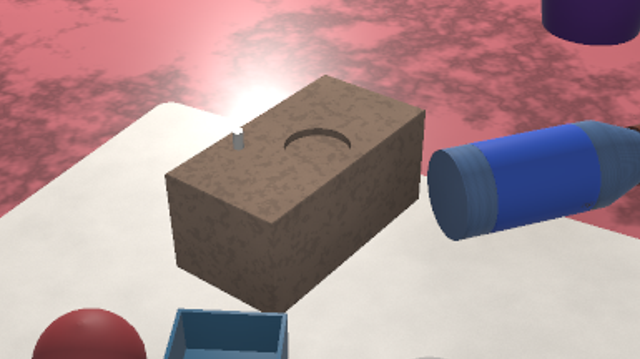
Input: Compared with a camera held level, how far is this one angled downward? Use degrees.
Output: 34
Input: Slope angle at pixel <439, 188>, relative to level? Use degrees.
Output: 90
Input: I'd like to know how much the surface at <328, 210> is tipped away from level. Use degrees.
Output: 90
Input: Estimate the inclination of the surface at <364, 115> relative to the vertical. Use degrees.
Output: 90
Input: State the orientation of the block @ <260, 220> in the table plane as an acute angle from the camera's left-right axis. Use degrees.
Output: 52
